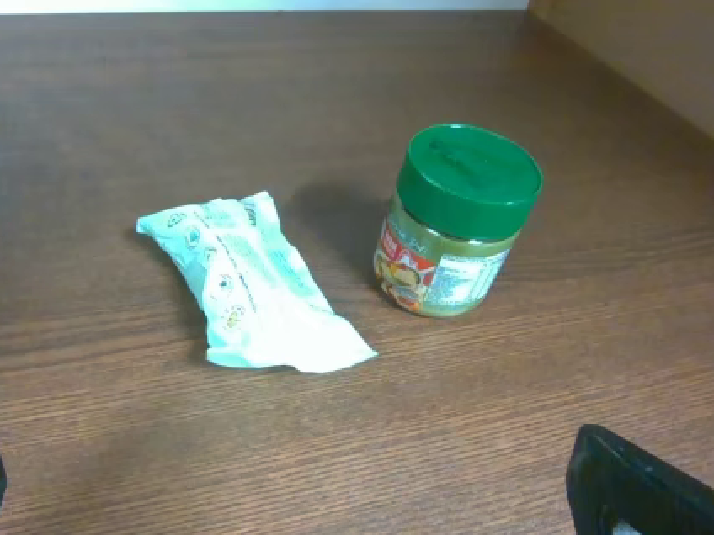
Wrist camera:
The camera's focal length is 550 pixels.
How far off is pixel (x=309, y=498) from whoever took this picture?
22.5 centimetres

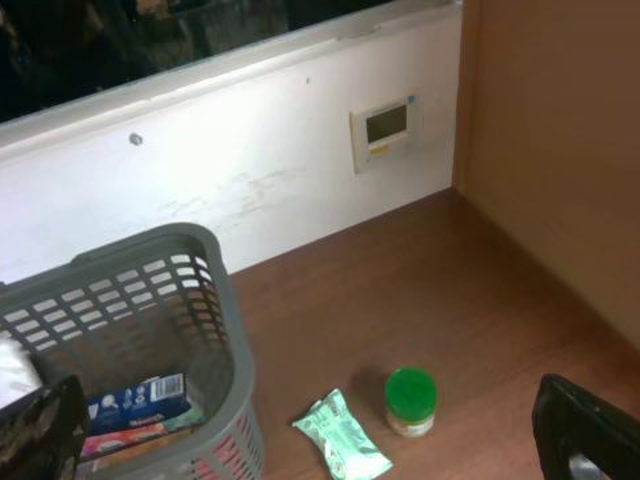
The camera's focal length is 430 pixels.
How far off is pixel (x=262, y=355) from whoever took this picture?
72.1 centimetres

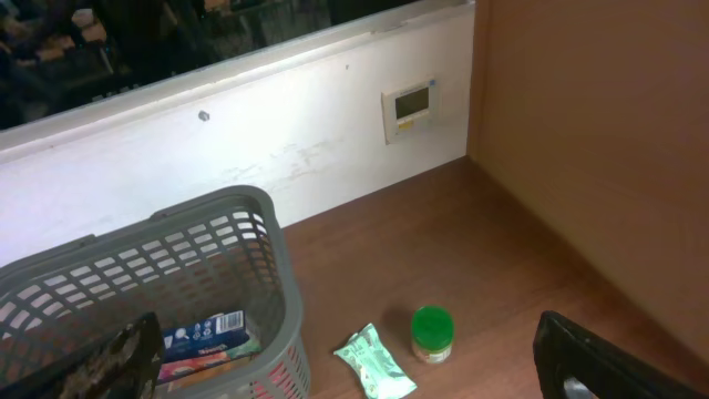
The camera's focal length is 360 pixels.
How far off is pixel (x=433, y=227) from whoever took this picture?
79.9 centimetres

